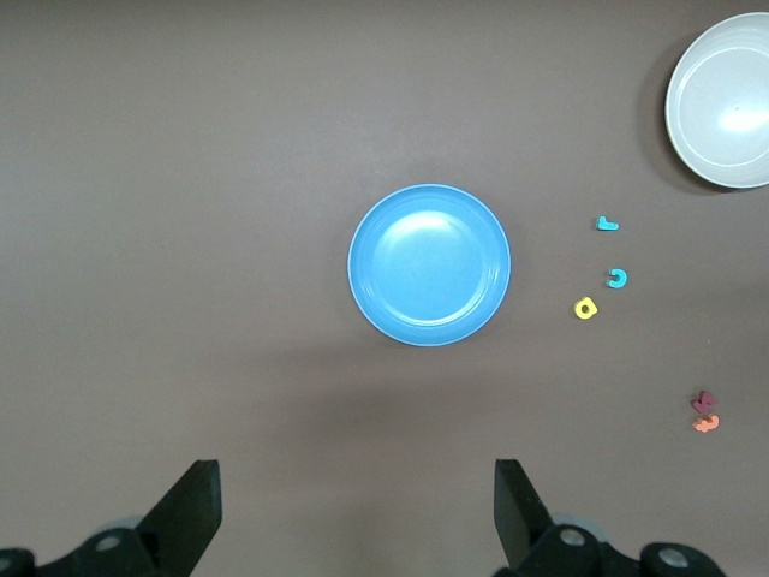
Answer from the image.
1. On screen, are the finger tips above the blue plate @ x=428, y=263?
No.
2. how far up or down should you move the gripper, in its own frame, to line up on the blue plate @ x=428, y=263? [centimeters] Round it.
Up by 6 cm.
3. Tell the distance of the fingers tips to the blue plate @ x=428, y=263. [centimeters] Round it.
44 cm.
